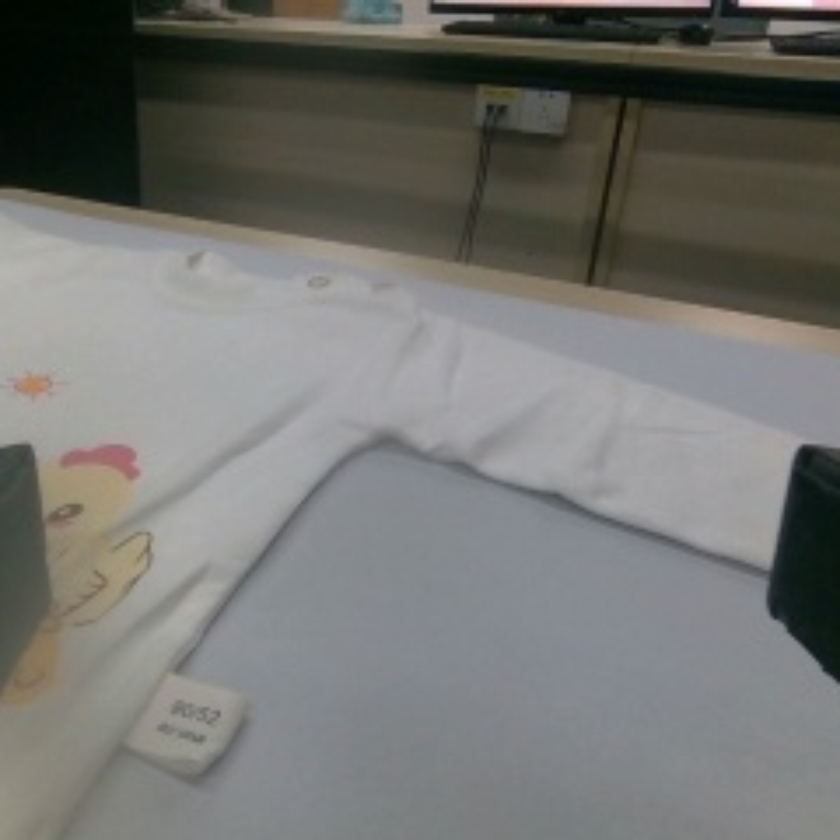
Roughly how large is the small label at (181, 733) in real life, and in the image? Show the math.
True size ≈ 2.1 cm
Endpoints: (163, 764), (210, 686)
Size in the image = √((210 - 163)² + (764 - 686)²) = 91 px
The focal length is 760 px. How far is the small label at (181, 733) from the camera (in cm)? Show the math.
Distance from the camera = focal length × true size / size in the image = 760 × 2.1 / 91 = 17.5 cm
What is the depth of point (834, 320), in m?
1.369
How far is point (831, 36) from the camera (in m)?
1.391
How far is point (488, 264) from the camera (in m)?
1.562
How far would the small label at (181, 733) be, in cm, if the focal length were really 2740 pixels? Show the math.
Distance from the camera = focal length × true size / size in the image = 2740 × 2.1 / 91 = 63.2 cm
